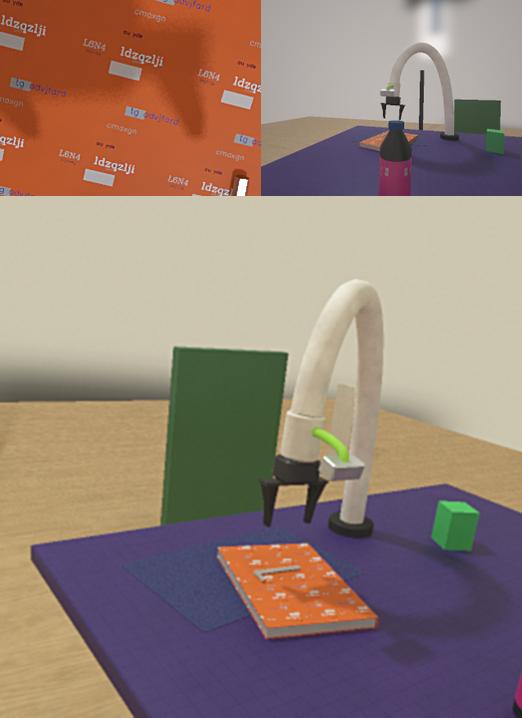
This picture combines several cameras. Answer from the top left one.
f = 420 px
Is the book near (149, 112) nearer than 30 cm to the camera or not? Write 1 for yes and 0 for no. 1
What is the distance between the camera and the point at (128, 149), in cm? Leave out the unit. 19.8
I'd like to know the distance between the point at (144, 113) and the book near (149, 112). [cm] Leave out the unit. 0.3
